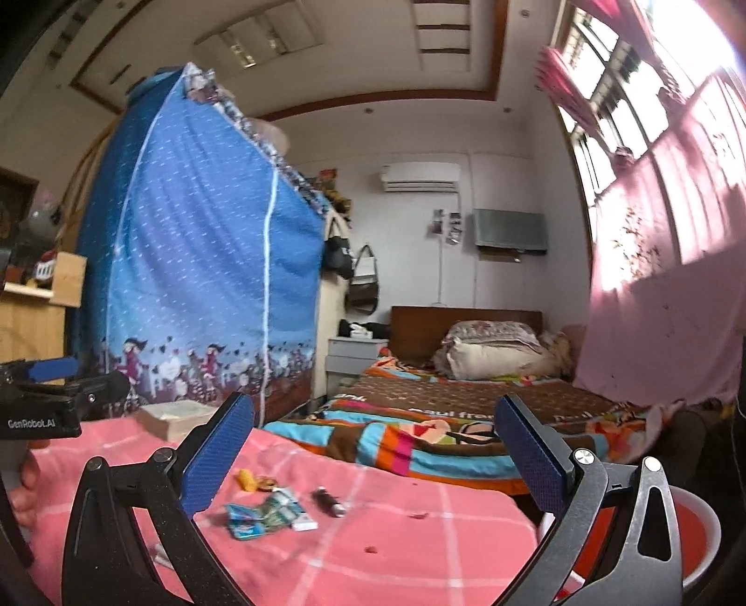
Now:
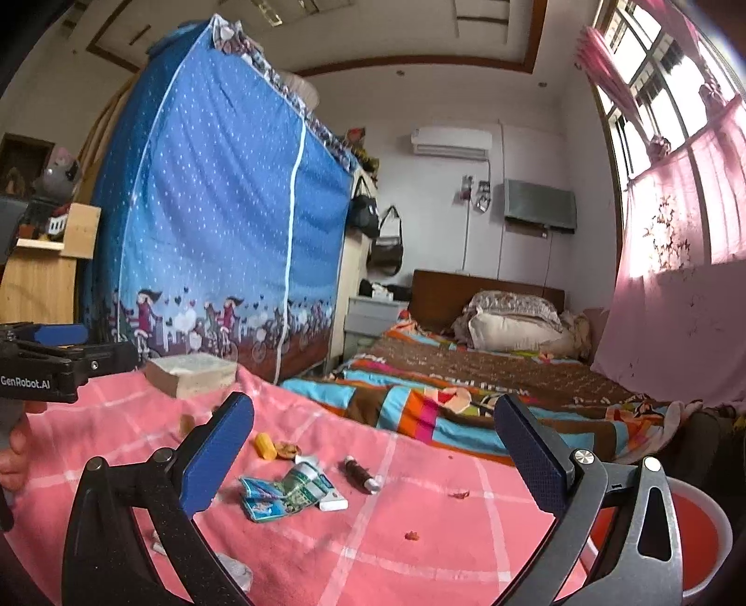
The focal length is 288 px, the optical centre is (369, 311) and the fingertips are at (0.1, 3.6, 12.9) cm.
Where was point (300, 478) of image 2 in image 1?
[275, 504]
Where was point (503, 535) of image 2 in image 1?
[459, 549]
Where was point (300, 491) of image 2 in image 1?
[276, 515]
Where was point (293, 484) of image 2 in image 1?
[269, 509]
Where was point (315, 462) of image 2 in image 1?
[290, 492]
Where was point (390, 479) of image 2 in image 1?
[355, 505]
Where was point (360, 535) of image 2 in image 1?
[326, 549]
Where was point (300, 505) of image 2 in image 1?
[276, 526]
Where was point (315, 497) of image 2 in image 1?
[289, 520]
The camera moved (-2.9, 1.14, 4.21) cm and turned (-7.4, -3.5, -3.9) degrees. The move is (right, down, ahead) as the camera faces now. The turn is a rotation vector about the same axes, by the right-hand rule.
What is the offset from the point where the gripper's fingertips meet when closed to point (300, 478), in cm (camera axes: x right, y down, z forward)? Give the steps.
In image 1: (275, 504)
Lens distortion: too large to triangulate
Estimated depth ~ 18.5 cm
Right of the camera ~ -5.2 cm
Down from the camera ~ 12.5 cm
From the fingertips = (right, down, depth) - fingertips = (-5.2, 12.5, 18.5) - (0.1, 3.6, 12.9) = (-5.3, 8.9, 5.6) cm
If I closed now, would that point be between the fingertips? no
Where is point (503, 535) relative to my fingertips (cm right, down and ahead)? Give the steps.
In image 1: (459, 549)
Lens distortion: too large to triangulate
Estimated depth ~ 15.2 cm
Right of the camera ~ 10.3 cm
Down from the camera ~ 17.3 cm
From the fingertips = (right, down, depth) - fingertips = (10.3, 17.3, 15.2) - (0.1, 3.6, 12.9) = (10.2, 13.7, 2.3) cm
If I closed now, would that point be between the fingertips? no
